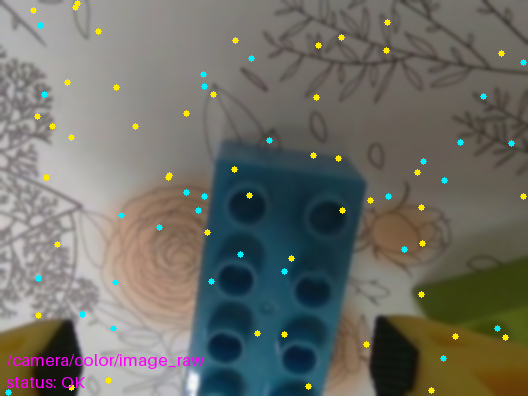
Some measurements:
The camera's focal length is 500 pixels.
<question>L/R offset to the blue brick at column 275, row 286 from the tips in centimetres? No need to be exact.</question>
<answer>1 centimetre to the right</answer>
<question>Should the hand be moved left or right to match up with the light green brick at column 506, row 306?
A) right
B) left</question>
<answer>A) right</answer>
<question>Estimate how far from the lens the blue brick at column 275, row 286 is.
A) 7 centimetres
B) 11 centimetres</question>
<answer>B) 11 centimetres</answer>
